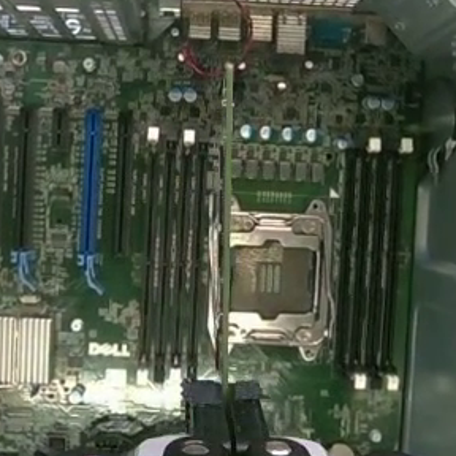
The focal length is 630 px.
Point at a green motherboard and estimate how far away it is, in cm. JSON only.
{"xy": [97, 173], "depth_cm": 39.1}
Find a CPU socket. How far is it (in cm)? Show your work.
Location: (281, 257)
Endpoints: (279, 214), (279, 344)
Span in pixels = 344 - 214 = 130 px
True span ≈ 8.3 cm
Distance = focal length · true span / span in pixels = 630 · 8.3 / 130 = 40.2 cm
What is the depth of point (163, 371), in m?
0.40
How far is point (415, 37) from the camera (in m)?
0.33
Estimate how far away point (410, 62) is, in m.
0.40
